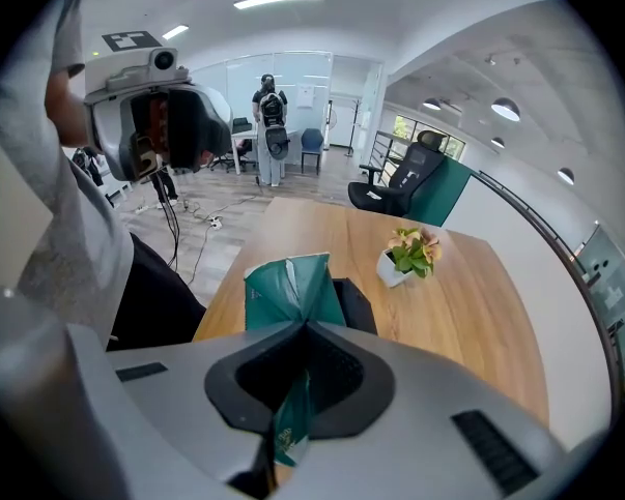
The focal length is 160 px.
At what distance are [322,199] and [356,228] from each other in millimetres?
1836

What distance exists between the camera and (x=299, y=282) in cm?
12.9

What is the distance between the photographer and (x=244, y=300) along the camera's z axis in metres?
0.283

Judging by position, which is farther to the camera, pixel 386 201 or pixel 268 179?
pixel 268 179

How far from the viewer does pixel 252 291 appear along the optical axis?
0.428 feet

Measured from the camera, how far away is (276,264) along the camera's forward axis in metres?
0.136

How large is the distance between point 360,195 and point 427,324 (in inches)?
51.50

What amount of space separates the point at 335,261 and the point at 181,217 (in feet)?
6.928

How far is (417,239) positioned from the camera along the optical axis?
25.7cm

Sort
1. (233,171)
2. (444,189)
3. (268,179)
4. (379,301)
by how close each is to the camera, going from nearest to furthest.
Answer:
(379,301) < (444,189) < (268,179) < (233,171)

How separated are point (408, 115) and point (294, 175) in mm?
4119

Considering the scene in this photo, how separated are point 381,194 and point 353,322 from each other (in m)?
1.415

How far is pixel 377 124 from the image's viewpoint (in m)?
2.494

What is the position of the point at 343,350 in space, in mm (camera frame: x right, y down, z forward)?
(16, 52, 73)

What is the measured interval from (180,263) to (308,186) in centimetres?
205.2

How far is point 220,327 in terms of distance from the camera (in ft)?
0.790

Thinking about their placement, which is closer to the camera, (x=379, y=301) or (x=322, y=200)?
(x=379, y=301)

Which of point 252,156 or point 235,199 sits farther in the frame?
point 252,156

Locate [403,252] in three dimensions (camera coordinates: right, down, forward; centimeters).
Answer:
(17.0, 0.5, 26.8)

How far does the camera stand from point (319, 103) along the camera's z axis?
234.7 cm

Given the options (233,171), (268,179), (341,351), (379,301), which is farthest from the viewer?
(233,171)

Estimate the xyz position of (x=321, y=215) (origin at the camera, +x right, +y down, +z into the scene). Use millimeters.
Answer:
(30, -111, 496)

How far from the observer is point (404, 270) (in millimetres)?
283
